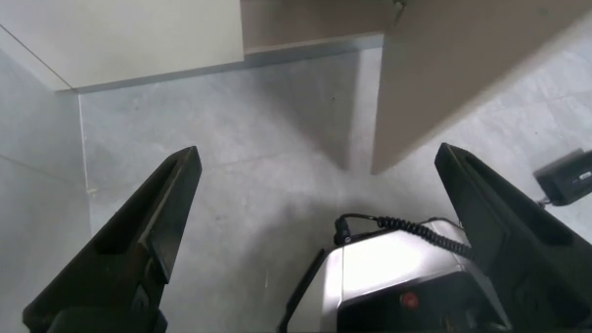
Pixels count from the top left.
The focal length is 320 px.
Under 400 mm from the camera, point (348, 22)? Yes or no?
No.
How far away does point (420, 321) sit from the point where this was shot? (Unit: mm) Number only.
527
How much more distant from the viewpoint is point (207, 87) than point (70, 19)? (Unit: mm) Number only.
346
